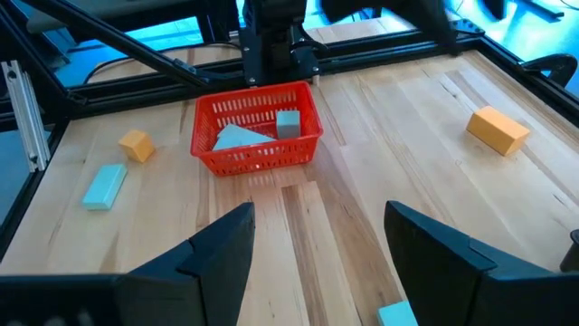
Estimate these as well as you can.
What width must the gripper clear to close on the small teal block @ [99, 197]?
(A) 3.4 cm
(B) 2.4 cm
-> A
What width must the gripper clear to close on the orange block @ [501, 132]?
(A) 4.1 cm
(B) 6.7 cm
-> A
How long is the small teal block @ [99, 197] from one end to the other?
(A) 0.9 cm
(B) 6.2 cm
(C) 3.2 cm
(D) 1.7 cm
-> B
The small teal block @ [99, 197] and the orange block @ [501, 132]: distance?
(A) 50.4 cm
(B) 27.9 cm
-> A
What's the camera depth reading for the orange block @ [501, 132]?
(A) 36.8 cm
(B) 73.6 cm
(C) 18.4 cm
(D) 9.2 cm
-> A
